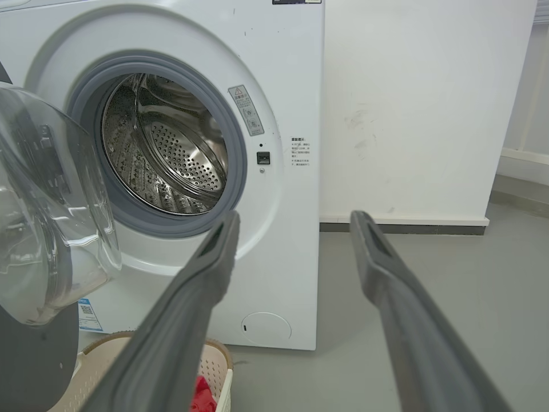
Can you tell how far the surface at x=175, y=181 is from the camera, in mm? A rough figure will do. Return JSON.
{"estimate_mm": 869}
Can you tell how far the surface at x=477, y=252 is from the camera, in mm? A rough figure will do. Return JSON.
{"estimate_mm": 988}
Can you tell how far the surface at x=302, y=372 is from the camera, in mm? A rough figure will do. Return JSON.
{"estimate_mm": 636}
